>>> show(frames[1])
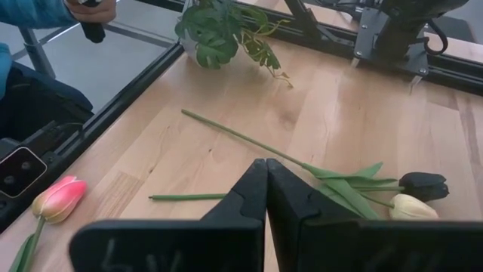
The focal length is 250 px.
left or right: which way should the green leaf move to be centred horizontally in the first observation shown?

right

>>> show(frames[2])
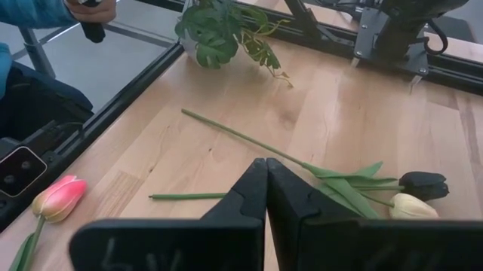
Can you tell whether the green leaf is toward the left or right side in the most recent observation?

left

